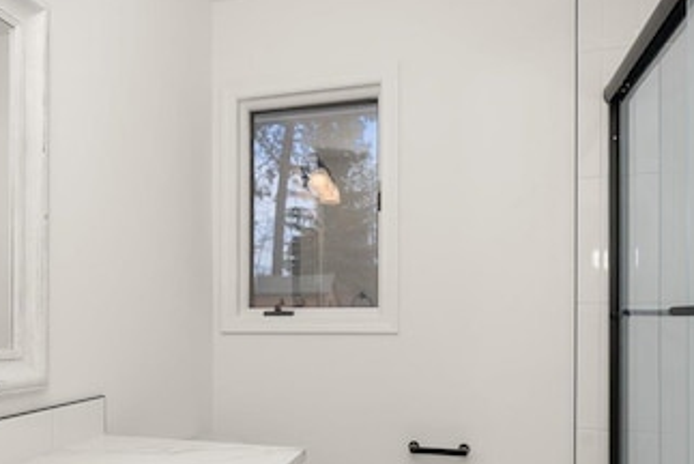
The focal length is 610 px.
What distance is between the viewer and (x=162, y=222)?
1946 mm

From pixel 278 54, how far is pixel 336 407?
135 cm

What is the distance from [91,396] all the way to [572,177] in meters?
1.66

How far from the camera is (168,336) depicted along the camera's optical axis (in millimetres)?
1946

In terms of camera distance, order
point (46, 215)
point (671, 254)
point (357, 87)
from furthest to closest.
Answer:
point (357, 87) → point (671, 254) → point (46, 215)

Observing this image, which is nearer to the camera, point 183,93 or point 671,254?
point 671,254

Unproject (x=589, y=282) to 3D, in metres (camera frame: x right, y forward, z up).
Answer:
(0.78, 2.11, -0.18)

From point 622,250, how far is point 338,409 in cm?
107

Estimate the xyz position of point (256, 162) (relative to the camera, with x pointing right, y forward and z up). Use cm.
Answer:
(-37, 250, 27)

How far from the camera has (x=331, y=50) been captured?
241 centimetres

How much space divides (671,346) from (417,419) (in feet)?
2.74

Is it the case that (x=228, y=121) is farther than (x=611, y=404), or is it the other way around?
(x=228, y=121)

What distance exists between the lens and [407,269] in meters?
2.24

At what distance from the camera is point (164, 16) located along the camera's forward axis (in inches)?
81.6

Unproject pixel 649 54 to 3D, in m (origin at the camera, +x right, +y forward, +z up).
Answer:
(0.80, 1.85, 0.46)

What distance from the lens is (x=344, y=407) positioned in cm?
219

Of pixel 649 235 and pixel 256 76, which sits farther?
pixel 256 76

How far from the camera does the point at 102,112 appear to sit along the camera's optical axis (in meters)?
1.64

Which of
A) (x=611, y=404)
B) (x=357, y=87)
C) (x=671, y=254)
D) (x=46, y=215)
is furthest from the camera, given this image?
(x=357, y=87)

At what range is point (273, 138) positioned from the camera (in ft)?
8.23

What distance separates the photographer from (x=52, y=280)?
137 centimetres

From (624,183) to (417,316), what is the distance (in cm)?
76

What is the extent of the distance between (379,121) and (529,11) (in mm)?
599
